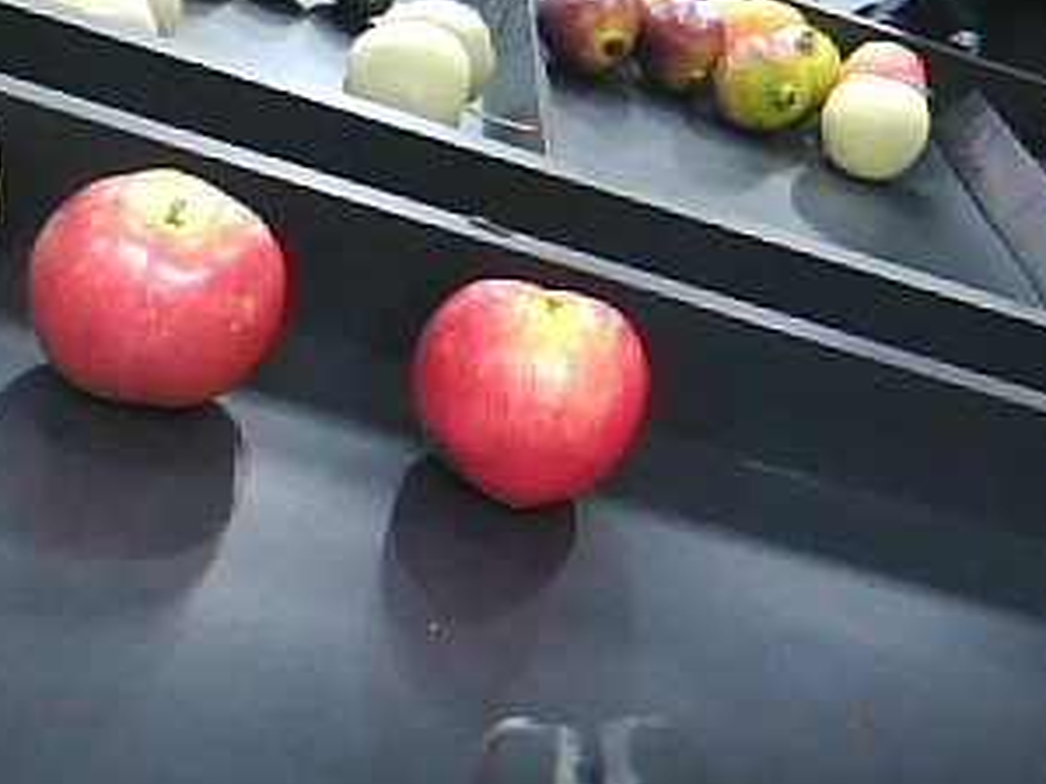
**Would the left arm have the shorter reach to the red apple, if arms stood at the photo's left and right edges?**
Yes

**Suppose a robot drags the red apple a little to the right. Relative to the image, is that toward the centre or away from the centre?**
Toward the centre

